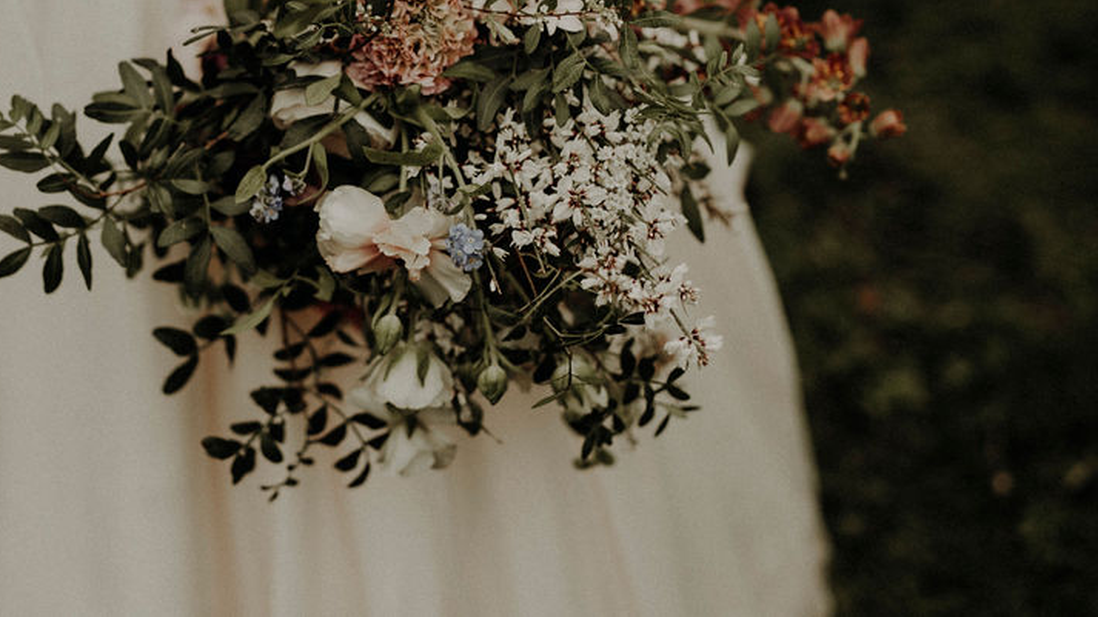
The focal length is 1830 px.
The camera sees the white flower cluster located at (585, 203) at a depth of 35 inches.
The estimated depth of the bridal bouquet from the camera is 35 inches.
The width across the white flower cluster located at (585, 203) works out to 3 inches.
A ruler laid along the pink flower located at (388, 242) would read about 3 inches.
